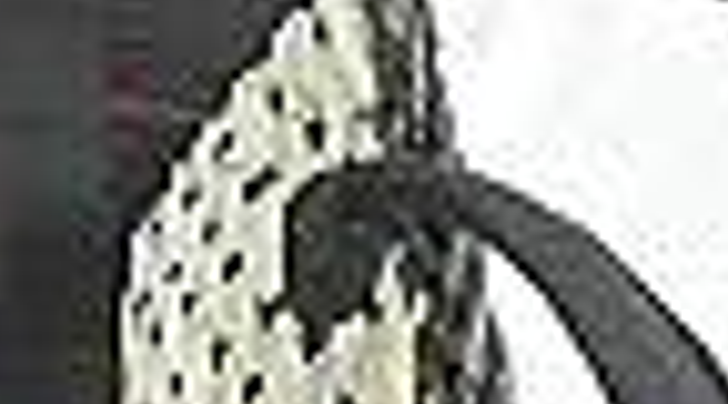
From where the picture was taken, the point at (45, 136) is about 92.5 cm away.
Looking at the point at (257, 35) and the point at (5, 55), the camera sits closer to the point at (5, 55).
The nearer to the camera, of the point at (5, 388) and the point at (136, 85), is the point at (5, 388).
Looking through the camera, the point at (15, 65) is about 93.2 cm away.
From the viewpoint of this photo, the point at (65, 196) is 91.8 cm away.
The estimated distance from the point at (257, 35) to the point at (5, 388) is 47.4 cm.
